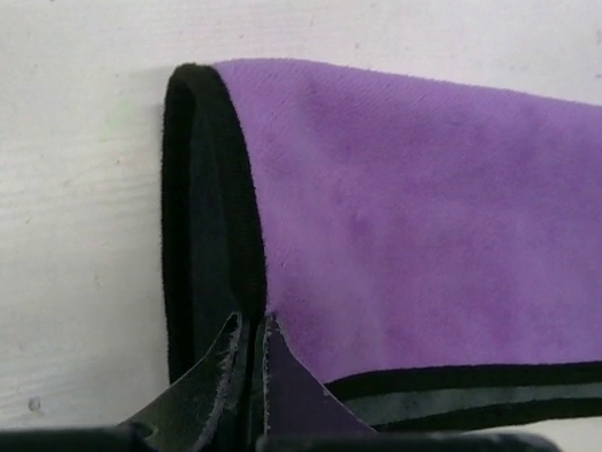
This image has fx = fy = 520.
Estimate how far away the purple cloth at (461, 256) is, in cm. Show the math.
Physical size ≈ 11.9 cm
Opposite edges: (461, 86), (461, 365)
Size in pixels = 365 - 86 = 279 px
Depth = focal length * physical size / size in pixels = 520 * 11.9 / 279 = 22.2 cm
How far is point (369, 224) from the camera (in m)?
0.21
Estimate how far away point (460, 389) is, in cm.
22.5
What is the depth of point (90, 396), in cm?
18.4
